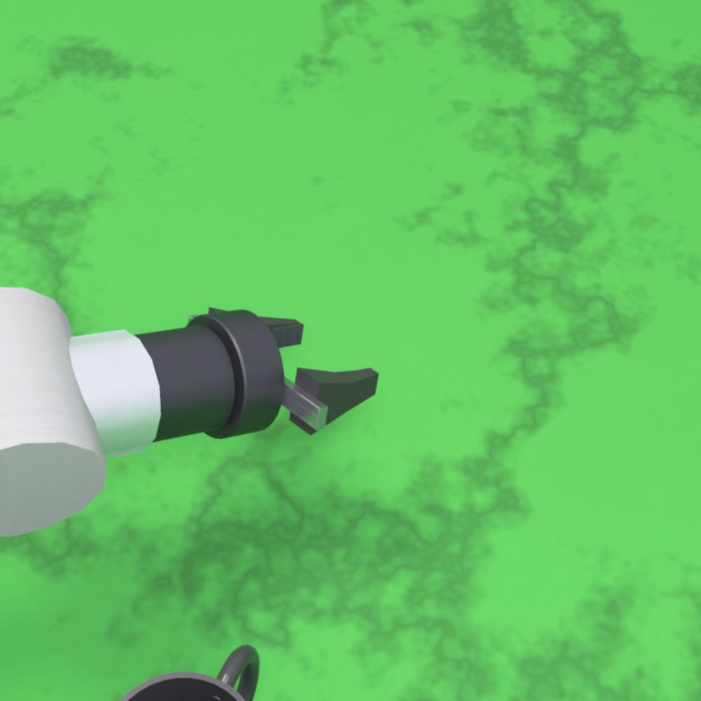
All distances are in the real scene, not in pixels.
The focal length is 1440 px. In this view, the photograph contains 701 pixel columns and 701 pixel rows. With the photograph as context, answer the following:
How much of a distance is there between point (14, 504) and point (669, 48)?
0.661 metres

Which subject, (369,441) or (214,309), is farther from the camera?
(369,441)

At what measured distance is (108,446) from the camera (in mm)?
711

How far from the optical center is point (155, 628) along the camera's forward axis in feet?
2.753

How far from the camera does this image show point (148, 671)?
82.5cm

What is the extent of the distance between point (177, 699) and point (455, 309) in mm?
351

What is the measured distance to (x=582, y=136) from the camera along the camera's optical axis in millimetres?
1057

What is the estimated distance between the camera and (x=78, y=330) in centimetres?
95.3

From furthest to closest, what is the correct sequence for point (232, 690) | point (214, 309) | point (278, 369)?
point (214, 309) > point (278, 369) > point (232, 690)

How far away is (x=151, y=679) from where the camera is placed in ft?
2.319

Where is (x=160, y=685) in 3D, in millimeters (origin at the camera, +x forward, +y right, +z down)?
(710, -94, 165)

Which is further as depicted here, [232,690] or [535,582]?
[535,582]

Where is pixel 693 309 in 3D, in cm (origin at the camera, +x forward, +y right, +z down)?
(97.3, 23.1, -2.8)

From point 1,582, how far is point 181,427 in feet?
0.622

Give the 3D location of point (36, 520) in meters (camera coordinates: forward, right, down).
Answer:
(0.704, -0.153, 0.083)

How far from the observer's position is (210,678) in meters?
0.708

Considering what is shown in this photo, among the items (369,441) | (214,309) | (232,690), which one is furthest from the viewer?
(369,441)

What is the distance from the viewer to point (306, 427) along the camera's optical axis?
76.6 cm

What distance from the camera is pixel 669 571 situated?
86.5cm

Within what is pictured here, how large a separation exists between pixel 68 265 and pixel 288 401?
0.927 feet

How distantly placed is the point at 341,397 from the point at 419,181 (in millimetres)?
301

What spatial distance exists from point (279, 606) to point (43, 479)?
22.0cm
